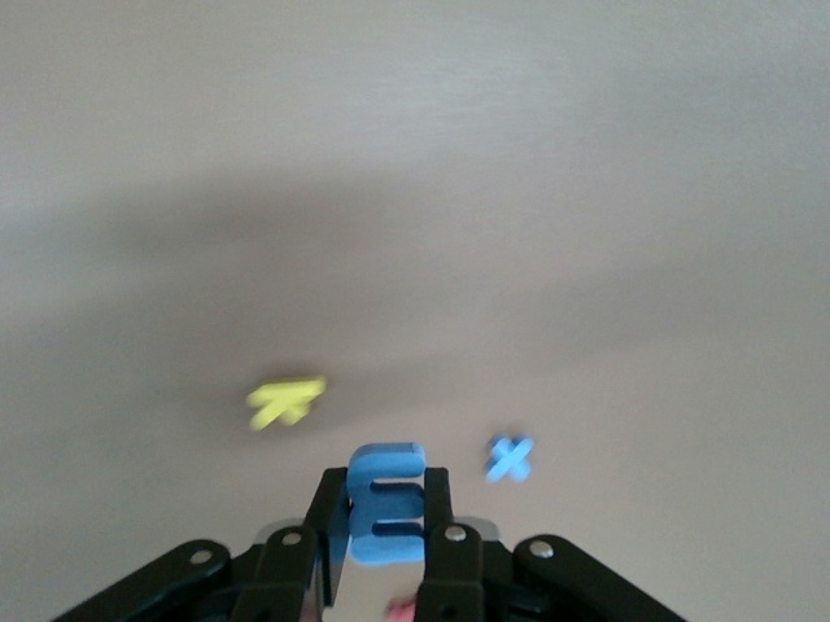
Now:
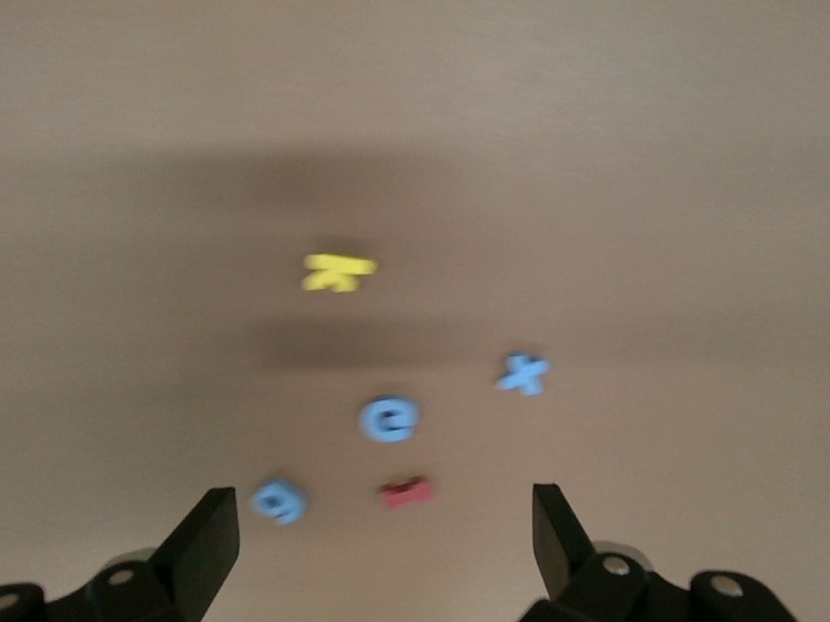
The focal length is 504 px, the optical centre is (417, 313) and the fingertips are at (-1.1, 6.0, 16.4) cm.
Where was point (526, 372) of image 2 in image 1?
[512, 456]
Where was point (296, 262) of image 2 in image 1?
[239, 400]
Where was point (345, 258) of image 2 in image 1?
[290, 384]
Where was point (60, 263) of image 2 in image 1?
out of view
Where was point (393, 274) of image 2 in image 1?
[345, 387]
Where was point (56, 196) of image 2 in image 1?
out of view
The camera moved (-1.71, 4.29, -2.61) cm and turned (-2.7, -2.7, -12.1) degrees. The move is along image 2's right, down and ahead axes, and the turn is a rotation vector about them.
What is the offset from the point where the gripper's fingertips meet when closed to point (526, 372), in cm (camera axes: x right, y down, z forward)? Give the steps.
Match in image 1: (512, 456)
Lens distortion: small
Without the rotation = (512, 456) rotated by (2.7, 2.7, 12.1) degrees = (506, 451)
Shift in y = 451 - 372 = 79 px
Pixels from centre = 451 - 313 = 138 px
Depth = (focal length · move down - pixels from centre · move ahead) / shift = (504 · 4.29 - 138 · (-2.61)) / 79 = (2162.16 - (-360.18)) / 79 = 2522.34 / 79 = 31.9 cm
Right of the camera = (x - centre x) · depth / focal length = (526 - 417) · 31.9 / 504 = 6.9 cm
Down from the camera = (y - centre y) · depth / focal length = (372 - 313) · 31.9 / 504 = 3.7 cm
Offset = (right, down, depth) - fingertips = (6.9, 3.7, 31.9) - (-1.1, 6.0, 16.4) = (8.0, -2.3, 15.5) cm
If I closed now, would that point be between the fingertips? no
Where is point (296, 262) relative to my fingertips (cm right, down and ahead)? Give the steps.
Match in image 1: (239, 400)
Lens distortion: small
Without the rotation = (239, 400) rotated by (2.7, 2.7, 12.1) degrees = (255, 339)
Shift in y = 339 - 262 = 77 px
Pixels from centre = 339 - 313 = 26 px
Depth = (focal length · move down - pixels from centre · move ahead) / shift = (504 · 4.29 - 26 · (-2.61)) / 77 = (2162.16 - (-67.86)) / 77 = 2230.02 / 77 = 29.0 cm
Right of the camera = (x - centre x) · depth / focal length = (296 - 417) · 29.0 / 504 = -7.0 cm
Down from the camera = (y - centre y) · depth / focal length = (262 - 313) · 29.0 / 504 = -2.9 cm
Offset = (right, down, depth) - fingertips = (-7.0, -2.9, 29.0) - (-1.1, 6.0, 16.4) = (-5.9, -8.9, 12.6) cm
If I closed now, would that point be between the fingertips? no
